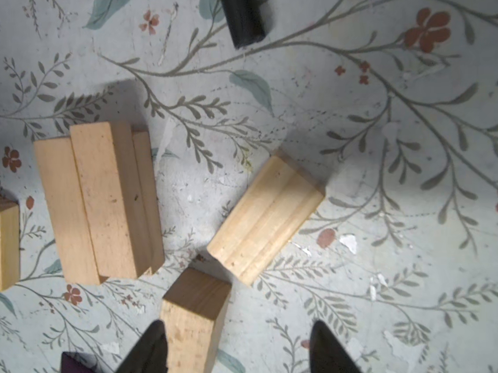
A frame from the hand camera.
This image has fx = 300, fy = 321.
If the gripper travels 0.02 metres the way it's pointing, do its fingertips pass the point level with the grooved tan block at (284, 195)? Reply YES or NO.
NO
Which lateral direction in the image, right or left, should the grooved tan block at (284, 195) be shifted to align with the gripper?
left
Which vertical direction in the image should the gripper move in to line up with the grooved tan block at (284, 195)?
up
